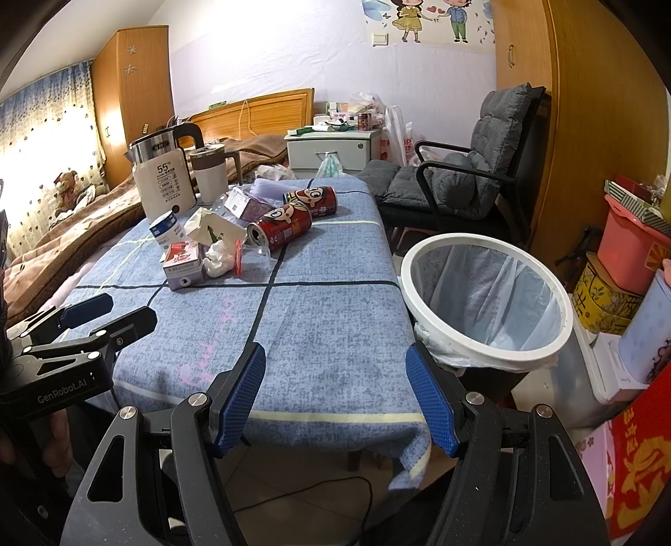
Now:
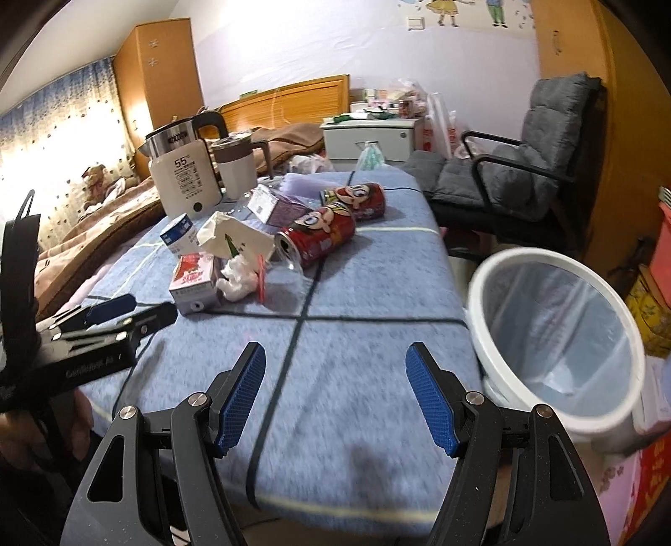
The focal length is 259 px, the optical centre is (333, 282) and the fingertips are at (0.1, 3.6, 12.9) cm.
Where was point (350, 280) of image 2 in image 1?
[307, 259]
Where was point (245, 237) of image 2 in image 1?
[224, 228]
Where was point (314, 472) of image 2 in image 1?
[283, 384]
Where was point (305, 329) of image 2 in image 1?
[273, 292]
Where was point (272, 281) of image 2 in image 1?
[245, 262]
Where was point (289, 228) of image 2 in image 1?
[259, 219]
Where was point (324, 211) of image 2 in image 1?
[286, 207]
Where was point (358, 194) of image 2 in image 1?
[314, 195]
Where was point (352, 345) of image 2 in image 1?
[308, 300]
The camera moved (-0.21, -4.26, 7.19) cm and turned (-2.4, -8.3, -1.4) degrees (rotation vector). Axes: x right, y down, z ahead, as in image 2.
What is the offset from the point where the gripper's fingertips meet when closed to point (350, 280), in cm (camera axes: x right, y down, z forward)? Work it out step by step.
Same point in image 1: (307, 259)
Lens distortion: small
Corrected for the turn = (307, 259) rotated by (2.4, 8.3, 1.4) degrees = (345, 248)
Parallax in y = 248 - 280 = -32 px
Pixels from centre = 248 - 282 = -34 px
Depth = (focal length × move down - pixels from centre × move ahead) / parallax = (259 × (-4.26) - (-34) × 7.19) / (-32) = (-1103.34 - (-244.46)) / (-32) = -858.88 / (-32) = 26.8 cm
Right of the camera = (x - centre x) × depth / focal length = (350 - 333) × 26.8 / 259 = 1.8 cm
Down from the camera = (y - centre y) × depth / focal length = (280 - 282) × 26.8 / 259 = -0.2 cm
Offset = (right, down, depth) - fingertips = (1.8, -0.2, 26.8) - (0.1, 3.6, 12.9) = (1.7, -3.8, 13.9) cm
Between the fingers? no
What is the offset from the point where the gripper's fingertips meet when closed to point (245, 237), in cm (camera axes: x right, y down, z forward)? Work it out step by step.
Same point in image 1: (224, 228)
Lens distortion: too large to triangulate
Estimated depth ≈ 28.7 cm
Right of the camera ≈ -10.3 cm
Down from the camera ≈ -5.3 cm
Offset = (right, down, depth) - fingertips = (-10.3, -5.3, 28.7) - (0.1, 3.6, 12.9) = (-10.4, -8.9, 15.8) cm
Between the fingers? no
